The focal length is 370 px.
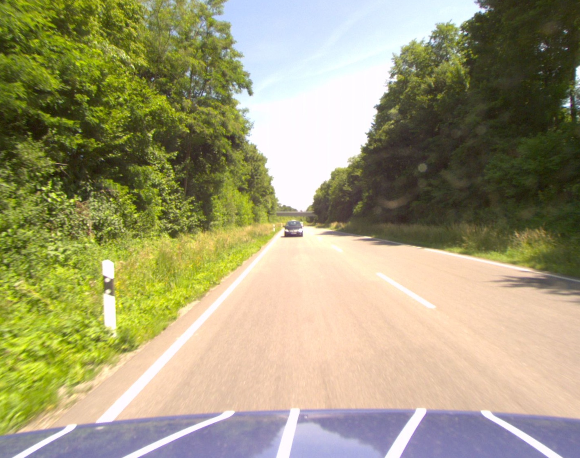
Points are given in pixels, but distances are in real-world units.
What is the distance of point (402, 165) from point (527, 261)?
89.4ft

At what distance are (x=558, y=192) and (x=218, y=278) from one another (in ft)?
51.8

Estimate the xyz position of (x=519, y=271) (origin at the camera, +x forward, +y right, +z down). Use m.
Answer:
(10.10, 6.27, 1.16)

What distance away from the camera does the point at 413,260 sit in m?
13.6

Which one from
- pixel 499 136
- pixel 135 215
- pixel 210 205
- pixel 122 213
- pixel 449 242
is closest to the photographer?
pixel 122 213

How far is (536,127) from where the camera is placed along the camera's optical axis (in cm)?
2326

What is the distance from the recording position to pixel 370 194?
50.0 m

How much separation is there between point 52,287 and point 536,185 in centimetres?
2102

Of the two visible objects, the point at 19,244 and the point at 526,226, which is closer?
the point at 19,244

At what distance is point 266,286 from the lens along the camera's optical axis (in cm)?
959

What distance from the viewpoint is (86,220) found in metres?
11.0

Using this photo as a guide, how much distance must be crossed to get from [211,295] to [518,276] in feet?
25.2

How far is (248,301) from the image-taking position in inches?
309

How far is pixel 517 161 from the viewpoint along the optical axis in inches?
787

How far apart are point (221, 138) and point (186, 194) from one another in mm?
3748

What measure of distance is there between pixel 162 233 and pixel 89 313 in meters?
11.4

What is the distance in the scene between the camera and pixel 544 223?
619 inches

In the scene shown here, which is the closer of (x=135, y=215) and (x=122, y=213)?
(x=122, y=213)

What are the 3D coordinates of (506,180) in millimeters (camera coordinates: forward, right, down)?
(20158, 11832, -2643)

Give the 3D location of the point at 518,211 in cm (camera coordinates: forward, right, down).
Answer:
(1847, 1144, -88)

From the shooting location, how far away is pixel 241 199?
42.0 metres

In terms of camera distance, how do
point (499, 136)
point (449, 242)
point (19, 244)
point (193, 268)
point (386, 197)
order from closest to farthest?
point (19, 244) < point (193, 268) < point (449, 242) < point (499, 136) < point (386, 197)

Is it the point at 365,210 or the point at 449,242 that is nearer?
the point at 449,242
